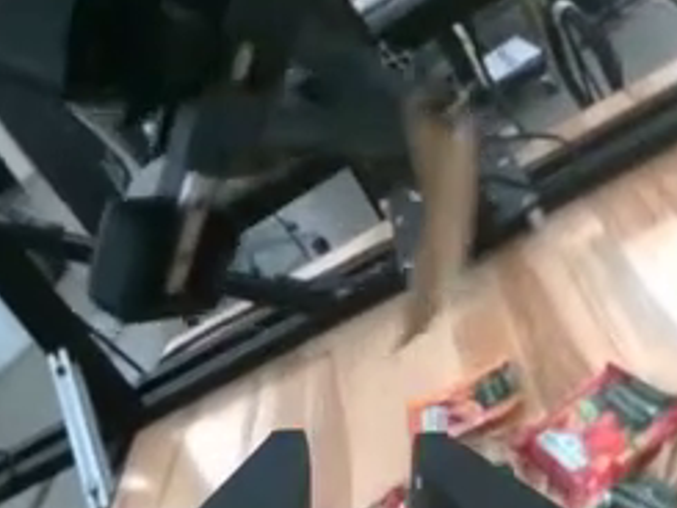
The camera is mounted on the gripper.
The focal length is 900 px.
> Depth estimate for point 617,426, please. Give it in centimetres. A rough figure will do.
46 cm
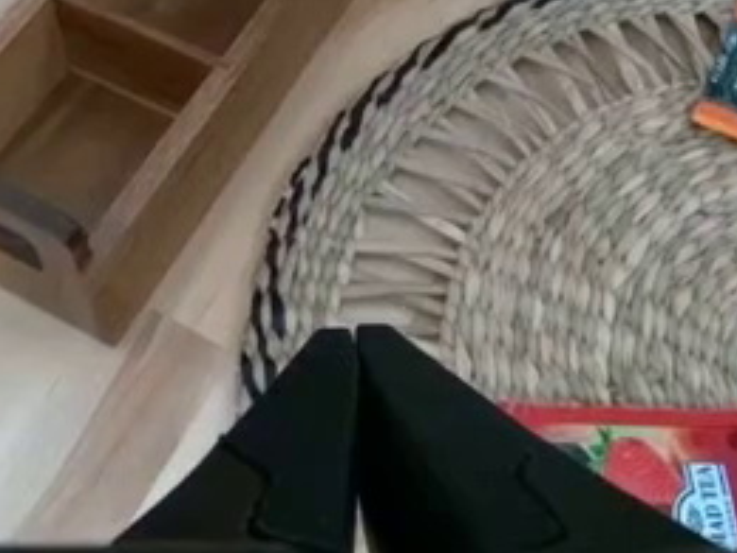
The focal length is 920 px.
> Depth estimate for point 653,117, please. Give it in centimetres. A rough figure will do.
34 cm
